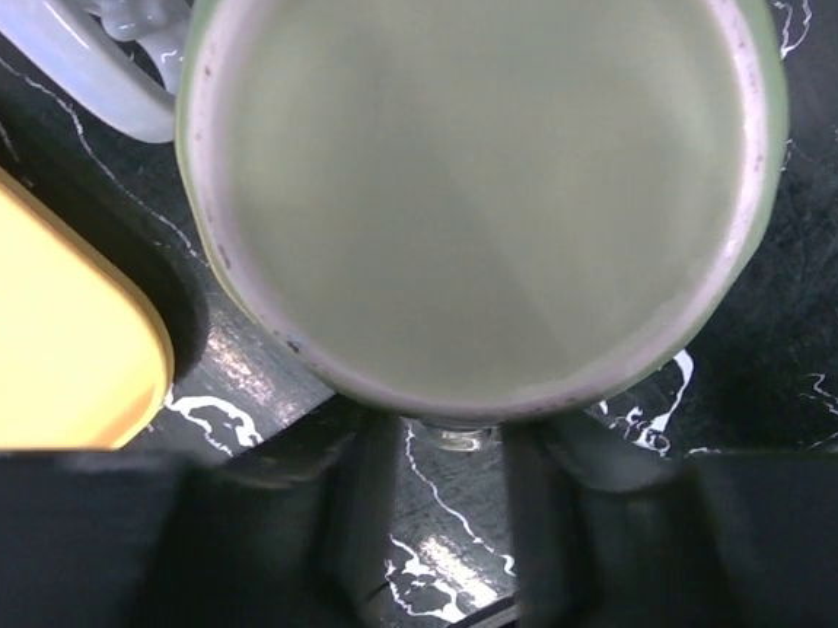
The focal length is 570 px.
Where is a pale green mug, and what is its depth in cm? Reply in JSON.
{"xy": [480, 162], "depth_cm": 8.9}
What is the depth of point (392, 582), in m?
0.226
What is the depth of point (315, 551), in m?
0.061
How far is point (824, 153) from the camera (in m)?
0.153
